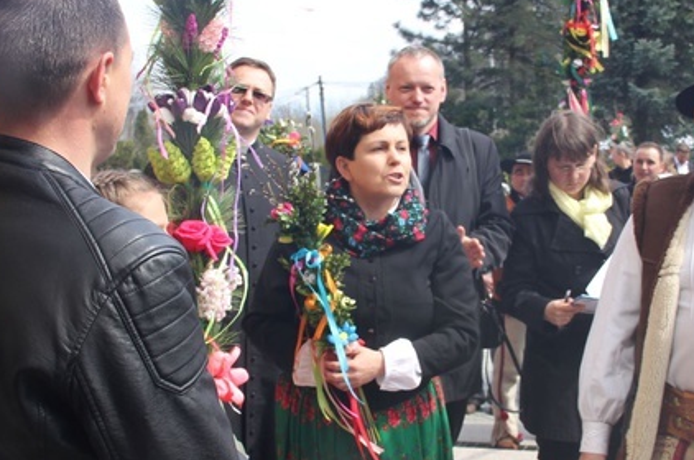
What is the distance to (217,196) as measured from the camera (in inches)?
115

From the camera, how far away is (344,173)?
332cm

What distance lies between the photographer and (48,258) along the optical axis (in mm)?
1433

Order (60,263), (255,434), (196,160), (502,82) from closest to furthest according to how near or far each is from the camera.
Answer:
1. (60,263)
2. (196,160)
3. (255,434)
4. (502,82)

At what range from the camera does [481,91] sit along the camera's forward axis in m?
28.3

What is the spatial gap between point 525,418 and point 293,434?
1.32 meters

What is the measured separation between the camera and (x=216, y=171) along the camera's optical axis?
9.38 ft

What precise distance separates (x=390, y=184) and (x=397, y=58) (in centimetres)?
122

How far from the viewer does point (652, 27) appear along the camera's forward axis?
22.3m

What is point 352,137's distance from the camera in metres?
3.26

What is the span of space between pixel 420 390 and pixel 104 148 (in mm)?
1898

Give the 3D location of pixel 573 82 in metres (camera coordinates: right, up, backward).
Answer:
(1.39, 0.90, -6.27)

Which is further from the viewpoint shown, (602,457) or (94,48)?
(602,457)

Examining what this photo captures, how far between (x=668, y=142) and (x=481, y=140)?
65.8 ft

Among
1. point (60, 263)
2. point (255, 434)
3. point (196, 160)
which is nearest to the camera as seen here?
point (60, 263)

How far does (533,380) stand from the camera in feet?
13.9

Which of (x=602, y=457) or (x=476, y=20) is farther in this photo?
(x=476, y=20)

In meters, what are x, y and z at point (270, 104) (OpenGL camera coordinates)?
(-0.31, 0.51, -4.21)

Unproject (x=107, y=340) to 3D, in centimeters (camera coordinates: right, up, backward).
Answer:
(-33, -15, -142)

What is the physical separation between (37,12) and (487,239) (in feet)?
9.76

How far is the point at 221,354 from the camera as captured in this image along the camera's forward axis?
2802 mm

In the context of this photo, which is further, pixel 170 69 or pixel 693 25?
pixel 693 25

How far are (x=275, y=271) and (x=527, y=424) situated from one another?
153cm
